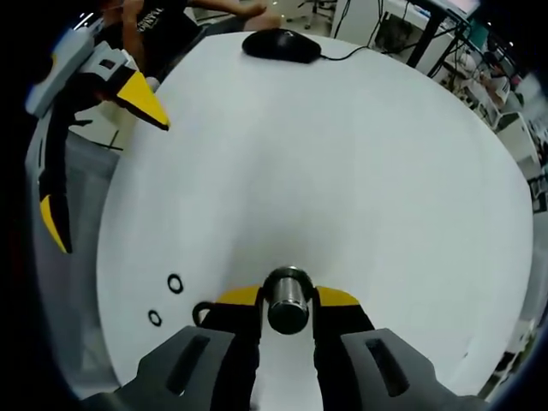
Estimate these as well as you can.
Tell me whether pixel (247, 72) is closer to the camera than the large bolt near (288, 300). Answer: No
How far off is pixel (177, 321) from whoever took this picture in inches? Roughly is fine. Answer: 5
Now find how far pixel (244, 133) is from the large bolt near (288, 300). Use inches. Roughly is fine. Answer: 6
